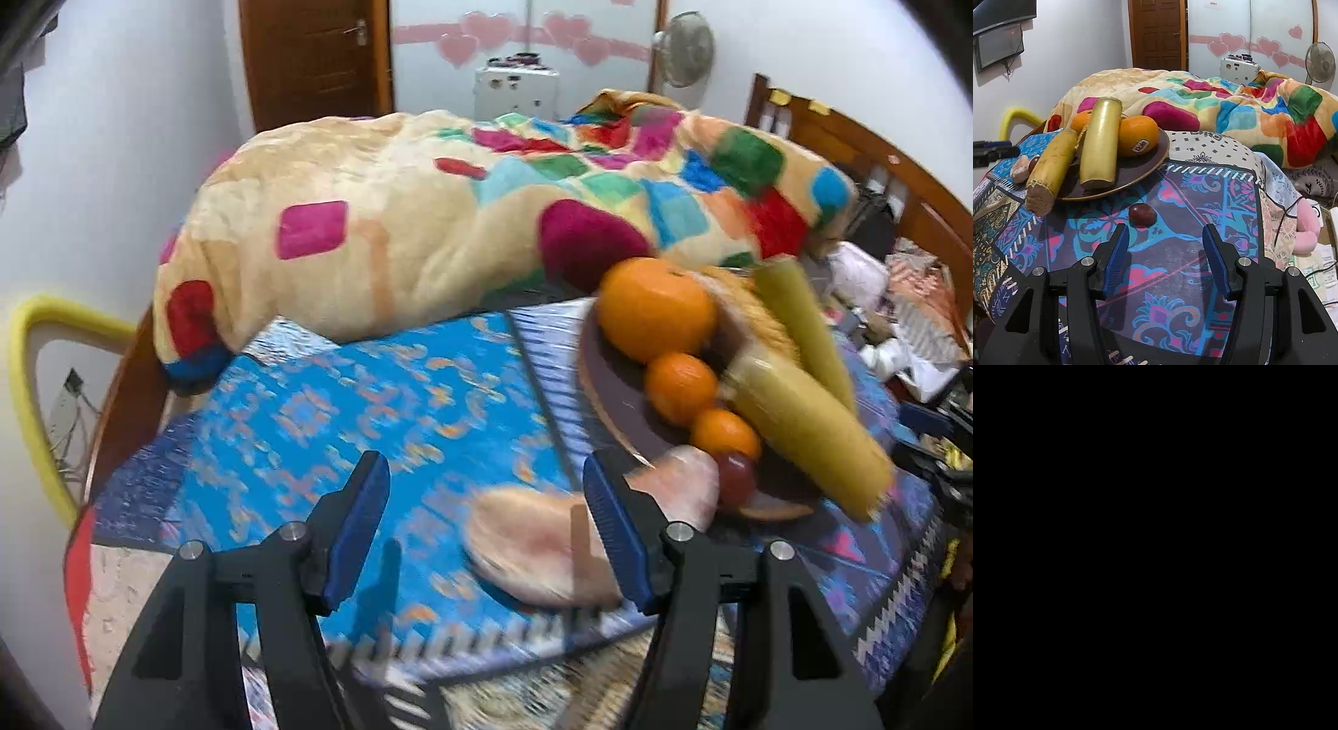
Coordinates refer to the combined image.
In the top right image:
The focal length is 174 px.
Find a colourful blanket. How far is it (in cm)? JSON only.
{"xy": [1225, 112], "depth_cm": 44.6}
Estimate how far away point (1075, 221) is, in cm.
15.5
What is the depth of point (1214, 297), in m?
0.103
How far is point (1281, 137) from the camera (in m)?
0.373
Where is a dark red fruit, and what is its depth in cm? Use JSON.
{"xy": [1142, 215], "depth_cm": 15.0}
